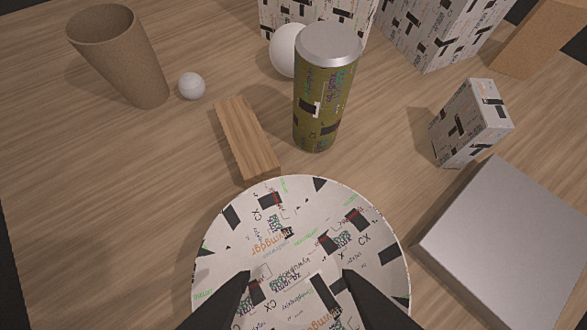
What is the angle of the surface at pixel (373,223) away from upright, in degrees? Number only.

26

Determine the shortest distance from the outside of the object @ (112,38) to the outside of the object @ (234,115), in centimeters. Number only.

7

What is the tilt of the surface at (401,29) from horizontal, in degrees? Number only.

90

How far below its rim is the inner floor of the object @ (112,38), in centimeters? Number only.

10

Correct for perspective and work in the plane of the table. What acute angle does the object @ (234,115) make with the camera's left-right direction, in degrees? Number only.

65

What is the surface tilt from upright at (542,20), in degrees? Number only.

0

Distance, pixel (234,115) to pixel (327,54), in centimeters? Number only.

14

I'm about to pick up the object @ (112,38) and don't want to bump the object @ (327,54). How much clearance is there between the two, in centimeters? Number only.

17

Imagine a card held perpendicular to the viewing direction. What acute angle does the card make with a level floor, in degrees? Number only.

27

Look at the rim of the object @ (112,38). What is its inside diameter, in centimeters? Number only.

6

